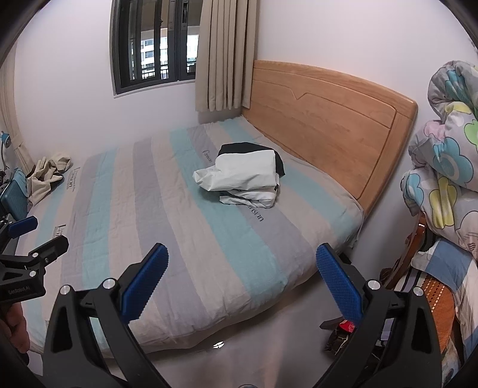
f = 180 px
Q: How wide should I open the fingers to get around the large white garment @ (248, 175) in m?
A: 0.220 m
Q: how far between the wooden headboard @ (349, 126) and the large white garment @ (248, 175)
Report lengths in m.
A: 0.537 m
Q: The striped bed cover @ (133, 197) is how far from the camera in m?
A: 0.794 m
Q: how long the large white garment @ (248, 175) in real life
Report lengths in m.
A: 0.322 m
